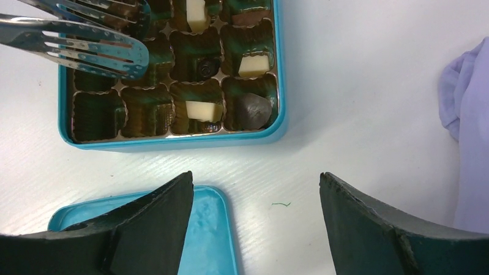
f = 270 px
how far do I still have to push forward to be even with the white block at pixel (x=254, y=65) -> 111mm ahead.
